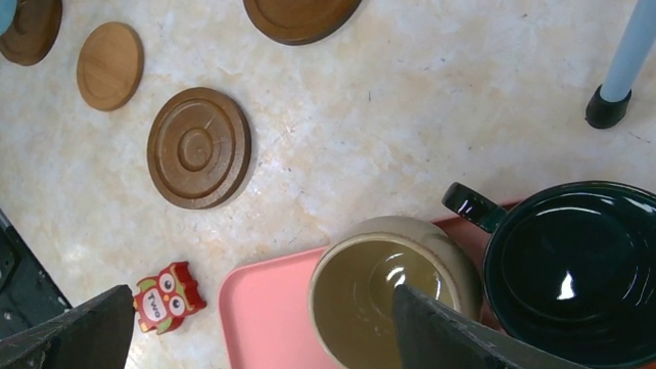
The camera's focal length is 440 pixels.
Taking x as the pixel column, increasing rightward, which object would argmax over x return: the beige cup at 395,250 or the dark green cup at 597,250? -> the dark green cup
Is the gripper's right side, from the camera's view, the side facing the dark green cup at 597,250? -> yes
